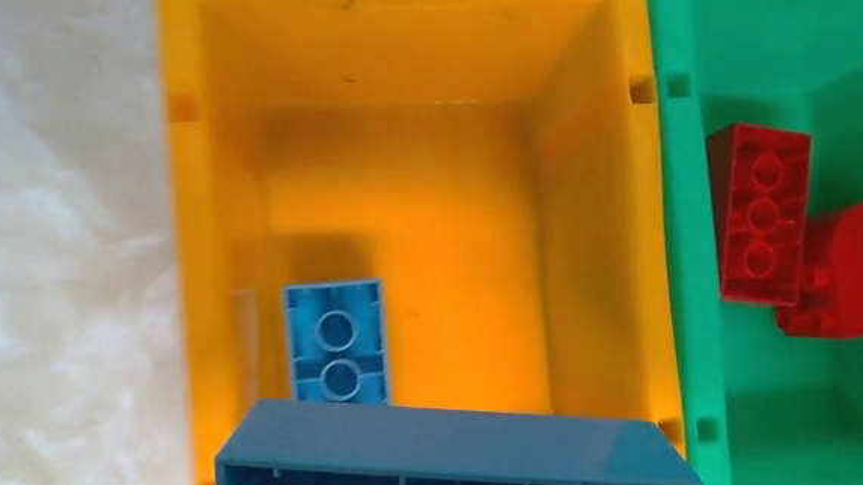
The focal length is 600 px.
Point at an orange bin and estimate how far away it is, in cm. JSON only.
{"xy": [426, 125], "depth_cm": 21.7}
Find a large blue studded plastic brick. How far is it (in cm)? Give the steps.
Location: (333, 320)
Endpoints: (290, 348), (383, 340)
Apparent size = sqrt((383 - 290)^2 + (348 - 340)^2) = 93 px
Real size: about 3.0 cm
Depth = focal length * real size / apparent size = 600 * 3.0 / 93 = 19.4 cm
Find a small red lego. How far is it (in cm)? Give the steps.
Location: (758, 163)
Endpoints: (751, 302), (759, 127)
Apparent size = sqrt((759 - 751)^2 + (302 - 127)^2) = 175 px
Real size: about 6.4 cm
Depth = focal length * real size / apparent size = 600 * 6.4 / 175 = 21.9 cm
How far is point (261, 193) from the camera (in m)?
0.194
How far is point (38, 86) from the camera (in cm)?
20.1
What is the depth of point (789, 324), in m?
0.228
